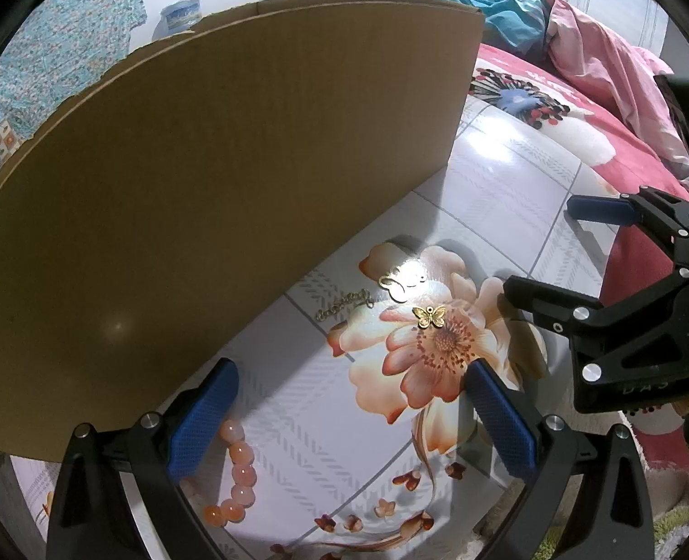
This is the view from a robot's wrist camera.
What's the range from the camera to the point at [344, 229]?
0.130 m
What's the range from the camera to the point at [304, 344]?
0.117 m
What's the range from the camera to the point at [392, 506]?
0.082 m
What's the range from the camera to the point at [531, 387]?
0.101 m
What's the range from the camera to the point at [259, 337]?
0.118 m
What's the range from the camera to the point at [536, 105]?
0.185 m
